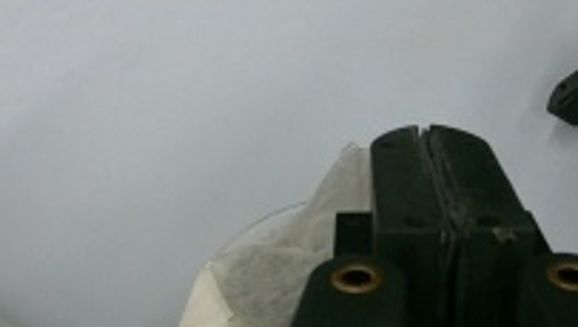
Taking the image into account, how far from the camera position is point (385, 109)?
0.285 m

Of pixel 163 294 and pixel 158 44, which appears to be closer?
pixel 163 294

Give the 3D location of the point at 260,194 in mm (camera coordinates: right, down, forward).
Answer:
(-11, 13, 273)

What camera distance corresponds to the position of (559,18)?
0.295 meters

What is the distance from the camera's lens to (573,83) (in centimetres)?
24.3

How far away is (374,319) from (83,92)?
0.954ft

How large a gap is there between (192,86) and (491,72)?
148 mm

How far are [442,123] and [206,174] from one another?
10.9cm

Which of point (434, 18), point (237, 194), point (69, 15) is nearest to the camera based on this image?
point (237, 194)

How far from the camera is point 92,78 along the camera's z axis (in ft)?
1.092

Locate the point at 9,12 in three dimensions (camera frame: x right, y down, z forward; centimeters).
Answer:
(-16.0, -8.8, 37.7)

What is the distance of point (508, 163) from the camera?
0.257 m

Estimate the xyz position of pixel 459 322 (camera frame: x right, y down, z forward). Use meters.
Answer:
(0.023, 0.021, 0.081)

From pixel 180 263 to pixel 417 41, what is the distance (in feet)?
0.508

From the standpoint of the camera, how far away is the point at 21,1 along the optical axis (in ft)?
1.248

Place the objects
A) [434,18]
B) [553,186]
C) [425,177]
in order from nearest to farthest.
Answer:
1. [425,177]
2. [553,186]
3. [434,18]

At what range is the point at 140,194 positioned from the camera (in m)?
0.286

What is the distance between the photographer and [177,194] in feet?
0.925

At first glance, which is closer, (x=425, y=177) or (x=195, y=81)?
(x=425, y=177)

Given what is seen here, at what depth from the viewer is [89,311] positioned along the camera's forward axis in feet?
0.851

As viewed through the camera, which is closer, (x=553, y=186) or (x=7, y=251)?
(x=553, y=186)

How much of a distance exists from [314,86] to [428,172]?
207mm

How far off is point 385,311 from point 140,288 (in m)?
0.209
